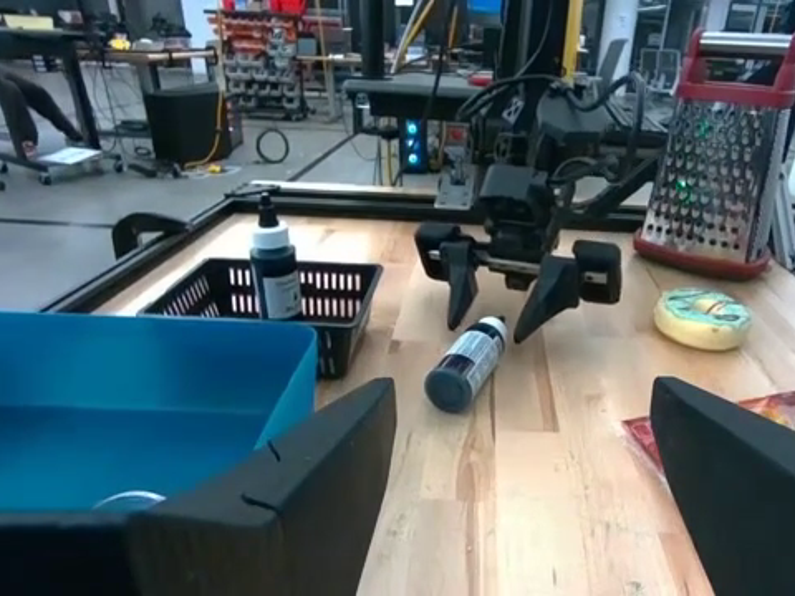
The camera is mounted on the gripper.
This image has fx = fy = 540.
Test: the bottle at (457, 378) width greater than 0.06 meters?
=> no
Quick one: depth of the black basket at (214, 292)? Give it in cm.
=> About 45.8 centimeters from the camera.
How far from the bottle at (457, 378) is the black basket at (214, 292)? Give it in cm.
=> Looks like 24.2 centimeters.
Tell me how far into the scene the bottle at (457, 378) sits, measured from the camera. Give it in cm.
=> About 35.8 centimeters from the camera.
